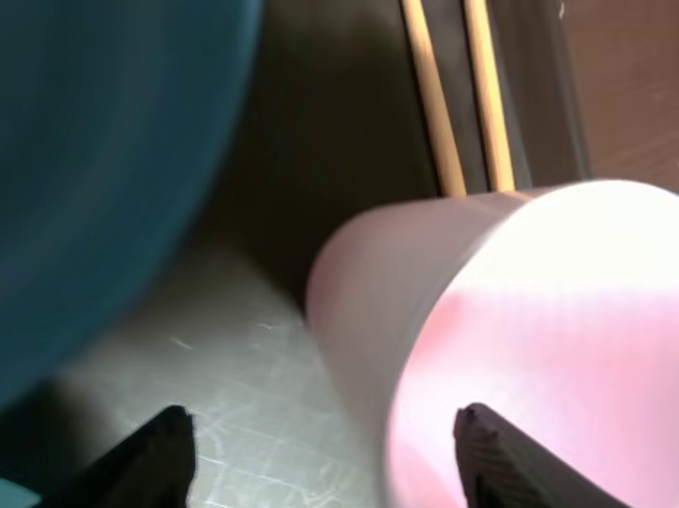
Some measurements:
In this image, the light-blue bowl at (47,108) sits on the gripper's left.
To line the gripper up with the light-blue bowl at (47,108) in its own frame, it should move 3 in left and 2 in up.
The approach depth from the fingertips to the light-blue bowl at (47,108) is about 2 in.
